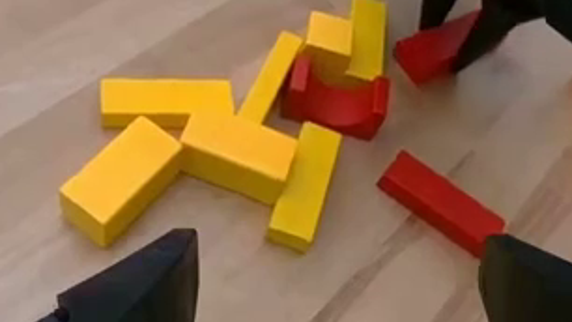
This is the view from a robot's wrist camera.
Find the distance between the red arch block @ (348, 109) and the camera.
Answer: 37.9 centimeters
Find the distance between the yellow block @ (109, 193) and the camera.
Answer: 29.7 centimeters
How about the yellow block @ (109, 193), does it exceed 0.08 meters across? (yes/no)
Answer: no
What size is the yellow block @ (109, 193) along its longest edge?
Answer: 6.6 centimeters
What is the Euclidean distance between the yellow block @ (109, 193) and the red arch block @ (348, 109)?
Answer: 15.8 centimeters
